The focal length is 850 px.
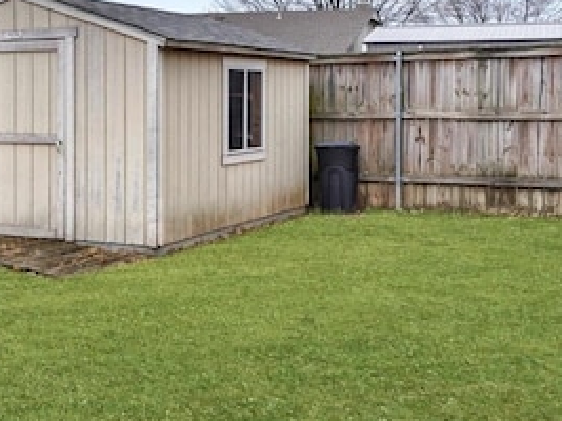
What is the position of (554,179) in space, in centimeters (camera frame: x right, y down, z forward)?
(310, -39, 1047)

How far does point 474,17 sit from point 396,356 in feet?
114

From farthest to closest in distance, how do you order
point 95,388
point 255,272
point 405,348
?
point 255,272 > point 405,348 > point 95,388

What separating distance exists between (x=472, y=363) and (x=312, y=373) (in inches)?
33.7

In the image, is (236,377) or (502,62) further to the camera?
(502,62)

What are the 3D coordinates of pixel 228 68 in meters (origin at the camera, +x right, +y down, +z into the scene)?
(-0.54, -1.45, 8.66)

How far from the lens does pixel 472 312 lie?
5.73m

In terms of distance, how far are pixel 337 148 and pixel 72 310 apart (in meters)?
5.86

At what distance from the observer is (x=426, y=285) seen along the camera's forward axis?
21.3 ft

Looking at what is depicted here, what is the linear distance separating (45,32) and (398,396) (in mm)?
5078

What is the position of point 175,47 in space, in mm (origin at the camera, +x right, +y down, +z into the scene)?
(-939, -1465, 7523)

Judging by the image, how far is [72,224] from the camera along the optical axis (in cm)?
775

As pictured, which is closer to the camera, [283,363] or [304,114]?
[283,363]

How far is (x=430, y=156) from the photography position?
429 inches

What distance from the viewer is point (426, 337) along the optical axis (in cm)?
508

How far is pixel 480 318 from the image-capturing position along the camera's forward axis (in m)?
5.57

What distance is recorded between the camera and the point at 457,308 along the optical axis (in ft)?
19.1

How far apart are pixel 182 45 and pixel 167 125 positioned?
2.44ft

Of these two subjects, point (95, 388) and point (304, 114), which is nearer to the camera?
point (95, 388)

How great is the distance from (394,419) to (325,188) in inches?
278

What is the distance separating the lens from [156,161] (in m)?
7.41

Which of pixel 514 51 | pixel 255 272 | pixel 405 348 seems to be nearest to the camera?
pixel 405 348

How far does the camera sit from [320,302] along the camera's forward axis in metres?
5.86
